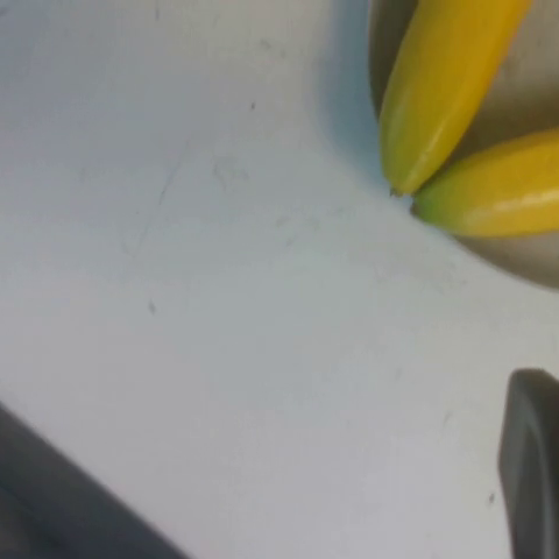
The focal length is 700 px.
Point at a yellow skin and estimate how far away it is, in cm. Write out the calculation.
Pixel: (454, 46)
Endpoints: (395, 63), (479, 104)
Span in the image = √((479 - 395)² + (104 - 63)²) = 93 px
Real span ≈ 3.4 cm
Distance from the camera = focal length × real span / span in the image = 700 × 3.4 / 93 = 25.6 cm
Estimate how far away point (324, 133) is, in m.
0.30
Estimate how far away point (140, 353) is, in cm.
32.3
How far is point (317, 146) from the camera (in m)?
0.30
